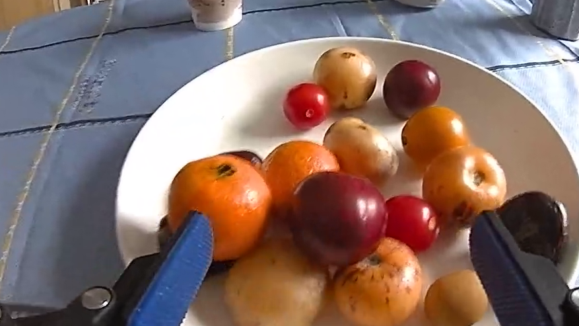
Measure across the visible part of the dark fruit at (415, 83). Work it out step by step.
True span ≈ 4.1 cm
Endpoints: (384, 101), (436, 72)
Span in the image = √((436 − 384)² + (101 − 72)²) = 60 px
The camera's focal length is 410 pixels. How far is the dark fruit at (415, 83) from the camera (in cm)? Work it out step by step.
Depth = focal length × true span / span in the image = 410 × 4.1 / 60 = 28.0 cm
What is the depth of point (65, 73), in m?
0.339
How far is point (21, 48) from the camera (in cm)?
38.0
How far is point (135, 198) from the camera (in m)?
0.188
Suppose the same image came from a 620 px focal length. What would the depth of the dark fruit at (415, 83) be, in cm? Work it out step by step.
Depth = focal length × true span / span in the image = 620 × 4.1 / 60 = 42.4 cm
